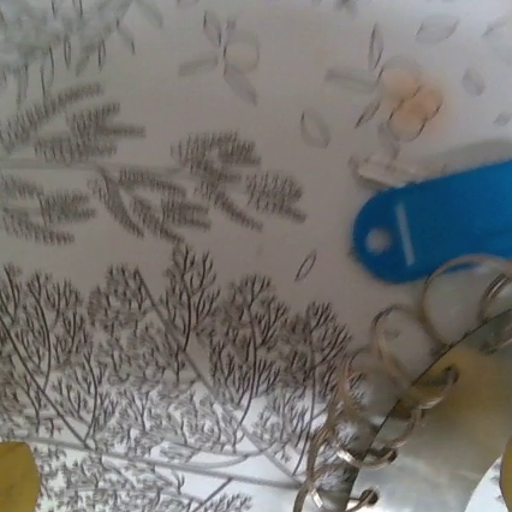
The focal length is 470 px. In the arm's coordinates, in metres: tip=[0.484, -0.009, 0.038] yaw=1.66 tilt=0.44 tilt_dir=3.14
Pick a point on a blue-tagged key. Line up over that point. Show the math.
Blue-tagged key: pixel (412, 228)
Where the gripper would land: (265, 431)
Error right in the image ~ 0.034 m
Error up in the image ~ 0.048 m
Image right, in the arm's axes = (cos(yaw), sin(yaw)) = (cos(1.66), sin(1.66)) = (-0.089, 0.996)
Image up, in the arm's axes = (-sin(yaw), cos(yaw)) = (-0.996, -0.089)
Move = error right * image right + error up * image up = 0.034 * (-0.089, 0.996) + 0.048 * (-0.996, -0.089) = (-0.051, 0.030) m
Target = tip + move = (0.484, -0.009) + (-0.051, 0.030) = (0.433, 0.021) m
Distance to move = sqrt((-0.051)**2 + 0.030**2) = 0.059 m
Lined up before moving (within 0.02 m)? 0.059 >= 0.02, so no
